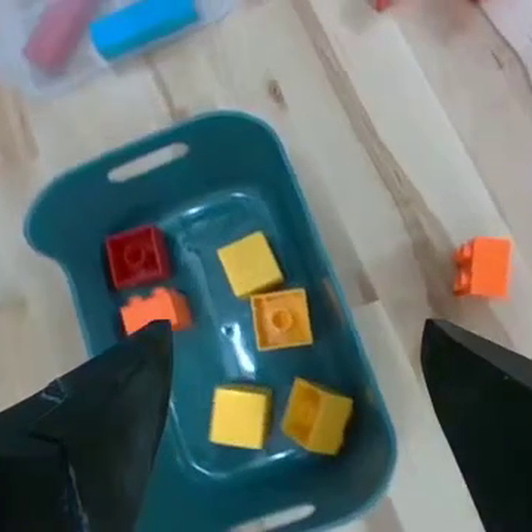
Prompt: Which is horizontally closer to the right edge of the image, the red cube seen at 139,265 or the orange block seen at 483,256?
Response: the orange block

Prompt: Sweeping your eyes across the image from right to left, which do you reach first, the red cube seen at 139,265 or the orange block seen at 483,256?
Response: the orange block

